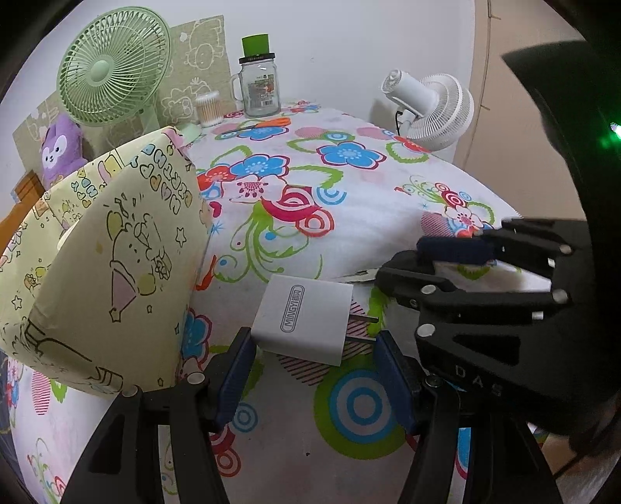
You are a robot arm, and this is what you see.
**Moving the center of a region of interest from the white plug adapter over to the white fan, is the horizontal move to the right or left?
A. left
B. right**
B

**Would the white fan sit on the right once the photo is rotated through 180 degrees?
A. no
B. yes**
A

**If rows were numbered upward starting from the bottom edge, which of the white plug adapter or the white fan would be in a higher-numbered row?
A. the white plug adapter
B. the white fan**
B

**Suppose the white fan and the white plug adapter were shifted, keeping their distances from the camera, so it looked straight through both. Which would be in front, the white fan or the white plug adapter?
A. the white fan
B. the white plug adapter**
B

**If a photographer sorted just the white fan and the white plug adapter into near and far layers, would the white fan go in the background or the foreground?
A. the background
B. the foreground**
A

